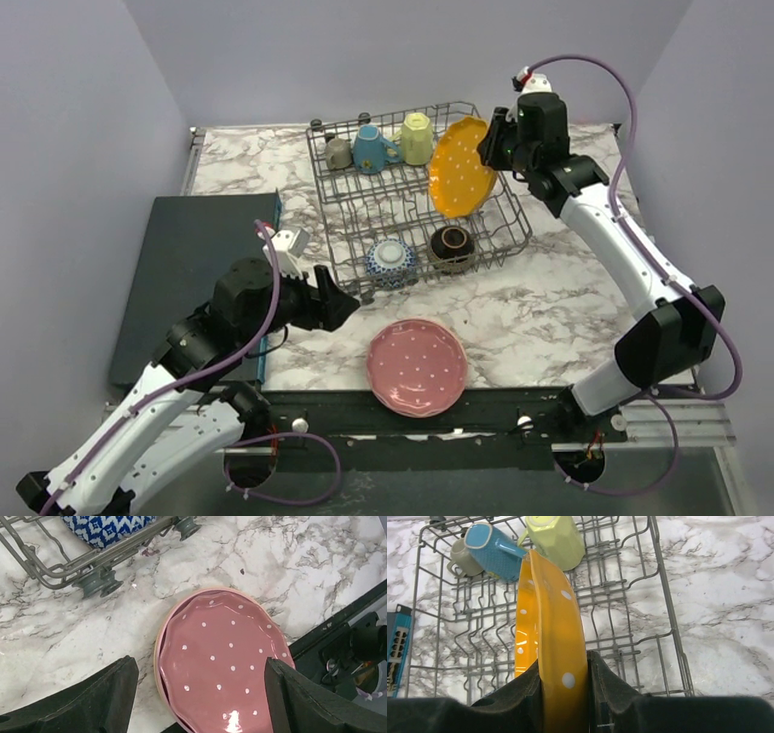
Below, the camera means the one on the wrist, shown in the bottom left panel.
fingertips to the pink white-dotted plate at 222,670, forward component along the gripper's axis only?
Looks like 118 millimetres.
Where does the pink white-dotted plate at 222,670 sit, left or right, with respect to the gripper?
I'm going with right.
